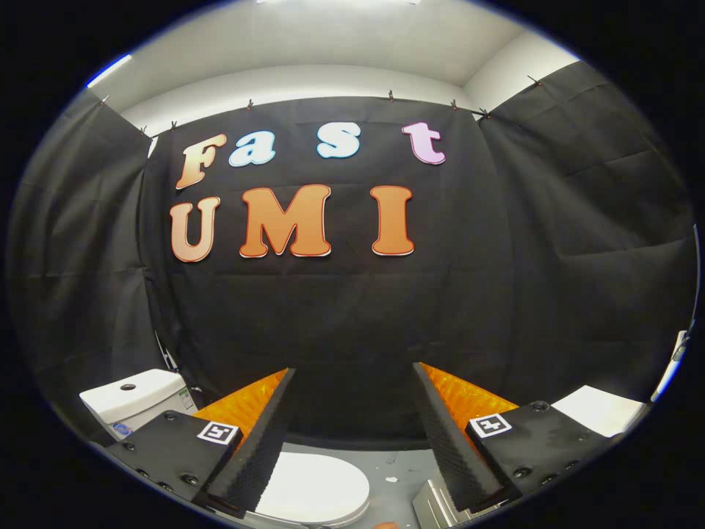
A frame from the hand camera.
- Could you estimate how far point (x=178, y=250) is from the camera? Spell it out.
- One hundred centimetres
- Could you estimate how far point (x=426, y=218) is from the camera? Spell it out.
- Ninety-eight centimetres
- Could you estimate how far point (x=508, y=374) is from the camera? Spell it out.
- Eighty-five centimetres
- Could you estimate how far point (x=396, y=390) is from the camera? Spell it out.
- Ninety centimetres
- Could you estimate how far point (x=393, y=103) is from the camera? Spell it out.
- One hundred seven centimetres
